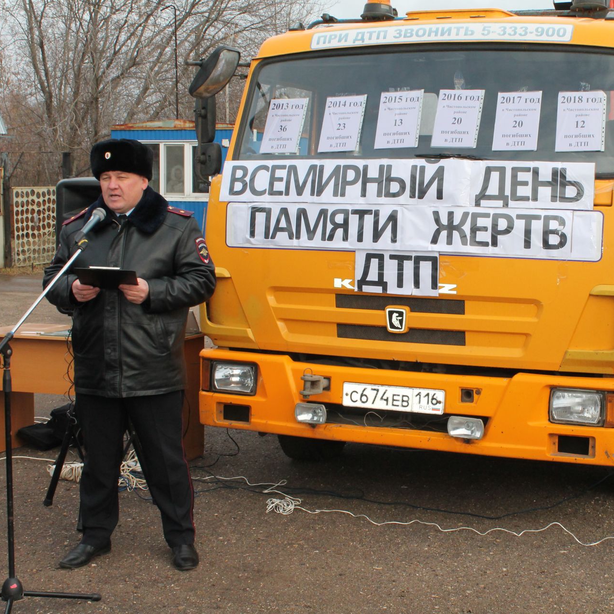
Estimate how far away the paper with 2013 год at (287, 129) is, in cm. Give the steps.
Edge pixels: (288, 98), (277, 154)
True span ~ 31.1 cm
Apparent span = sqrt((288 - 277)**2 + (154 - 98)**2) = 57 px
Focal length ~ 930 px
Depth = focal length * true span / apparent span = 930 * 31.1 / 57 = 507.4 cm
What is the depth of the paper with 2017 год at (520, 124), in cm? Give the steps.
Edge pixels: (517, 91), (517, 150)
True span ~ 29.7 cm
Apparent span = 150 - 91 = 59 px
Depth = focal length * true span / apparent span = 930 * 29.7 / 59 = 468.2 cm
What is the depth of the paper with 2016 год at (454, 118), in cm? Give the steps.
Edge pixels: (457, 89), (457, 147)
True span ~ 29.8 cm
Apparent span = 147 - 89 = 58 px
Depth = focal length * true span / apparent span = 930 * 29.8 / 58 = 477.8 cm
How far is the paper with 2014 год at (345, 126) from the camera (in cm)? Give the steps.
Edge pixels: (347, 95), (337, 151)
True span ~ 30.4 cm
Apparent span = sqrt((347 - 337)**2 + (151 - 95)**2) = 57 px
Depth = focal length * true span / apparent span = 930 * 30.4 / 57 = 496.0 cm
